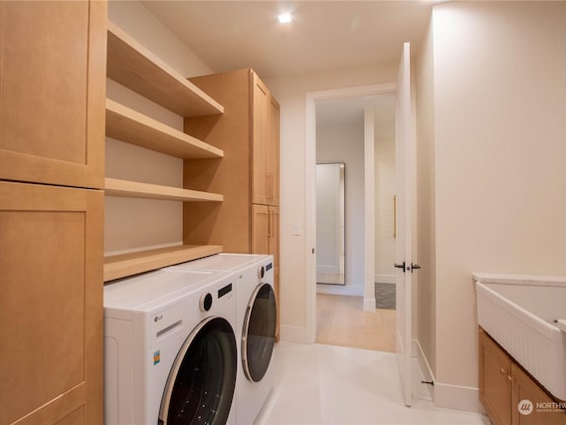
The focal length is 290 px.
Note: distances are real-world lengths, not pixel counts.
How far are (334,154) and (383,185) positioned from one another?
112 centimetres

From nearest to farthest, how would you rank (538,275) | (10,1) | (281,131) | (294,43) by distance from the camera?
(10,1)
(538,275)
(294,43)
(281,131)

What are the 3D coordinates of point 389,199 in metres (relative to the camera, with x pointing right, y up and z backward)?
(1.86, 0.23, -5.11)

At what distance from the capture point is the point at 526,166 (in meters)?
1.81

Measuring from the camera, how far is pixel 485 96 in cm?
185

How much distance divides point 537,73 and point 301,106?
1723 mm

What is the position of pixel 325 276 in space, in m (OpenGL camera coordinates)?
(0.69, -1.04, -4.71)

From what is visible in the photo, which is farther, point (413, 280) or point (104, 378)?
point (413, 280)

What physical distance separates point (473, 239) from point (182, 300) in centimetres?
178

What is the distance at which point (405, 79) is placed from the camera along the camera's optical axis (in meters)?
1.90

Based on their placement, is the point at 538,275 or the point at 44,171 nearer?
the point at 44,171

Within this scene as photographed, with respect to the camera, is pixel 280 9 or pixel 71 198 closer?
pixel 71 198

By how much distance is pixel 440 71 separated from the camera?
1899 mm

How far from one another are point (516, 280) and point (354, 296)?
9.57 ft

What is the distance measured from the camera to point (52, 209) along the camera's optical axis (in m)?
0.78

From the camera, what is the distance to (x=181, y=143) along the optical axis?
5.73ft

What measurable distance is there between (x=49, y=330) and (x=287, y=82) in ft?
9.03

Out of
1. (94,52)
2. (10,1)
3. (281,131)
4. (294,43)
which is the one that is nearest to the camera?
(10,1)

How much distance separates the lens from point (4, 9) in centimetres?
66

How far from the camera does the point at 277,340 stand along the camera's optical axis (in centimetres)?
278

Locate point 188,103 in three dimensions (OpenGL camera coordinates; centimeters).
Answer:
(-65, 76, -196)

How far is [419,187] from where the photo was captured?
2468 mm

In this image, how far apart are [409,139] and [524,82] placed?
73 centimetres
